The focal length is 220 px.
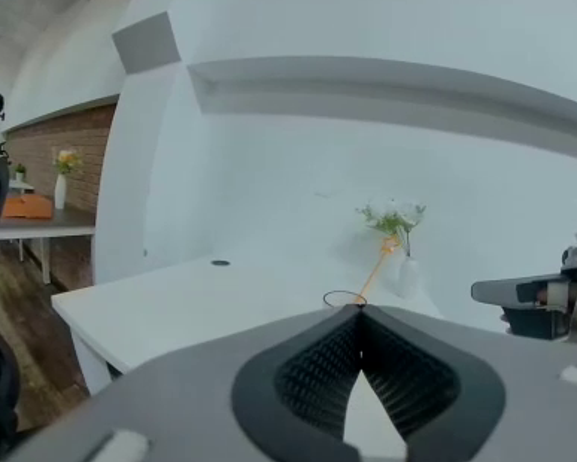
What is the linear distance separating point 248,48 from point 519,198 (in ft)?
3.68

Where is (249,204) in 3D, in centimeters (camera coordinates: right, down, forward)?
(-14.7, -9.6, 86.7)

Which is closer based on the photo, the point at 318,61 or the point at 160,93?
the point at 318,61

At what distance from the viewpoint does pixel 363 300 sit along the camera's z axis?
15.40 inches

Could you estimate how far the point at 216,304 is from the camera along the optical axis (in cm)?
53.3

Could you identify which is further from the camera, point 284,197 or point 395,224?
point 284,197

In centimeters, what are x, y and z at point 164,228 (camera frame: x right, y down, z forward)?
(-48.3, 0.2, 88.3)

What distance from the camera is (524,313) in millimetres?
153

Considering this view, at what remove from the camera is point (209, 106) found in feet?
2.99

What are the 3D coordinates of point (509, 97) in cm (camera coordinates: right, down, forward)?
(73.5, -45.0, 43.7)

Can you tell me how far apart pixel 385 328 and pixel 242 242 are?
832 mm

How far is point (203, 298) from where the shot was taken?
551 millimetres

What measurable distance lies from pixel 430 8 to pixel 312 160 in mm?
688

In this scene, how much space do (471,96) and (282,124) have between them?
2.368ft

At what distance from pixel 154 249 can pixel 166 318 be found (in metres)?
0.50

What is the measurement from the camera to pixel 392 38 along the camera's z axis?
18.94 inches

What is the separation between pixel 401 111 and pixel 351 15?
14.98 inches

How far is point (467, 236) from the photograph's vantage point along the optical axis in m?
0.60

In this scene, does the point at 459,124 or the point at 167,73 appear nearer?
the point at 459,124

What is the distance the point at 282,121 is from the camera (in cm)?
79.6

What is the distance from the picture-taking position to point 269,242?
85.1 cm
